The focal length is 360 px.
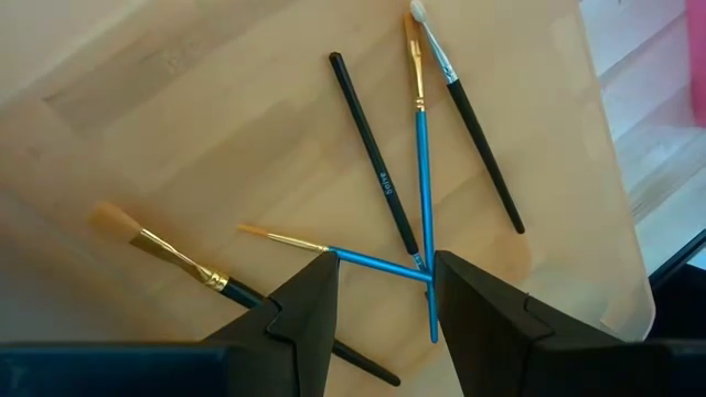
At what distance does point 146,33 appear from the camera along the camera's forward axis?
0.395 feet

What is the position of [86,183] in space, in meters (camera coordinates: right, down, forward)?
(-0.098, -0.007, 0.129)

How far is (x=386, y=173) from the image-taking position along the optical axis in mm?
168

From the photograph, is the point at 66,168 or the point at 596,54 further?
the point at 596,54

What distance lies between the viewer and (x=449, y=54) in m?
0.162

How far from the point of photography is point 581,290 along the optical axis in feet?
0.850

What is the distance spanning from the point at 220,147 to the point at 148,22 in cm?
4.7

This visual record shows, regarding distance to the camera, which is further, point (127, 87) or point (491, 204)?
point (491, 204)

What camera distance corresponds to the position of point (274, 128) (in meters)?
0.146

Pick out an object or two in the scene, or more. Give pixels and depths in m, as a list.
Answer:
- pale orange tray [574,99]: 0.197 m
- wide tan tuft [114,222]: 0.136 m

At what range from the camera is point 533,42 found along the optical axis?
176 millimetres

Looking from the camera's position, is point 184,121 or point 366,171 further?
point 366,171

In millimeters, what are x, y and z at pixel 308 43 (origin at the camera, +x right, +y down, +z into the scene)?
(-19, -62, 140)

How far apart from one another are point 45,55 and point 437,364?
24.4 cm

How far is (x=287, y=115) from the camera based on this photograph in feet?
0.479

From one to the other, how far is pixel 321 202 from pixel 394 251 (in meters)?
0.050

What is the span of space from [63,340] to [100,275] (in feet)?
0.107

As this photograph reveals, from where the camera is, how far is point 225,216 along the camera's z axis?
151 mm
